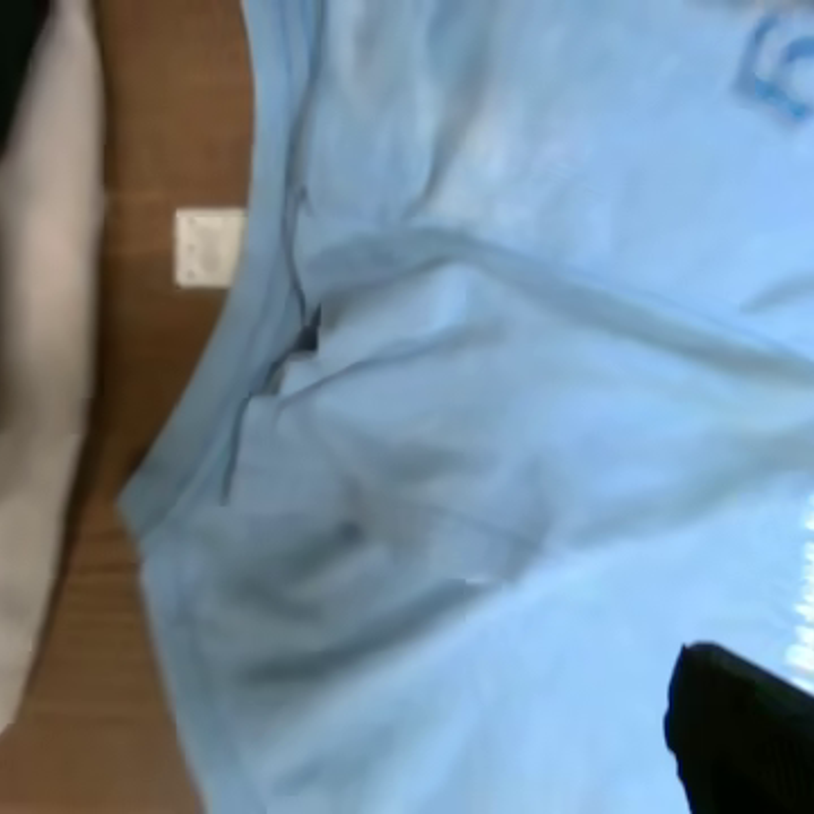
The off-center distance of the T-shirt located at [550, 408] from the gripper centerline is 3.1 in right.
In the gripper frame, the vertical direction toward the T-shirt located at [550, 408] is down.
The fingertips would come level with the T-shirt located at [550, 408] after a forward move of 6.3 in.
